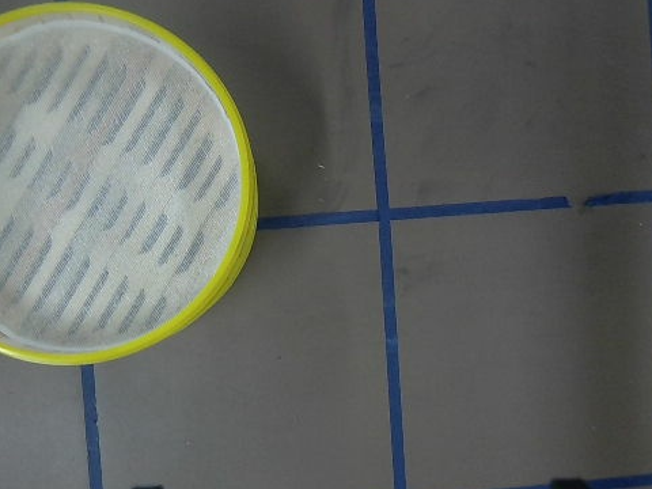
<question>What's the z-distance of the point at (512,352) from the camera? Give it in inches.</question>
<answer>20.4 inches</answer>
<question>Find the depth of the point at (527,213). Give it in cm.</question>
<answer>51.7 centimeters</answer>
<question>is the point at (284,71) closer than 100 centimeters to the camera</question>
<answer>Yes</answer>
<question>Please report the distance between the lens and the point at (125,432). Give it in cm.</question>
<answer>49.2 centimeters</answer>
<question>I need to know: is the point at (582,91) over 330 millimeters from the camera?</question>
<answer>Yes</answer>
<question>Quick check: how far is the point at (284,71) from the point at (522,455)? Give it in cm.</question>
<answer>36.8 centimeters</answer>
